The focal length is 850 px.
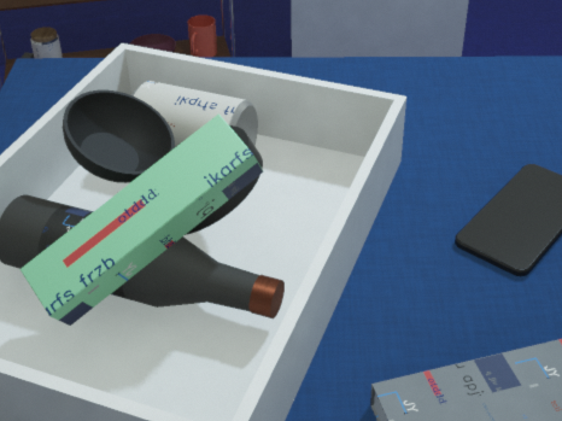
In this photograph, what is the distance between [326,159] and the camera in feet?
2.727

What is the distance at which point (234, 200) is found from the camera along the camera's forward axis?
67.2 cm

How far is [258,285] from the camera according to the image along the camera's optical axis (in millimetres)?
639

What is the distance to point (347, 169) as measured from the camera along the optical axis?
81.9 centimetres

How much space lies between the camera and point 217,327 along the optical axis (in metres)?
0.667

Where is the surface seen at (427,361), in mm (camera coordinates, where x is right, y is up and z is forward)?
(109, -112, 642)

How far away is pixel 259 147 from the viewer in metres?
0.848

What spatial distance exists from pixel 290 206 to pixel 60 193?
0.214 metres

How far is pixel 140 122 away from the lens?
0.760m

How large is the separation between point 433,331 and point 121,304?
0.247 metres

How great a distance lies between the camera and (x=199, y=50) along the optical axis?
109.48 inches

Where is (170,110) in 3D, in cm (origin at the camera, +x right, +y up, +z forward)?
(-10.1, 9.2, 77.8)

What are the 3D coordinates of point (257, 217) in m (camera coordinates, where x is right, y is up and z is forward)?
(-0.021, -0.006, 0.766)

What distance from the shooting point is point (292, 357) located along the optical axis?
1.918 feet
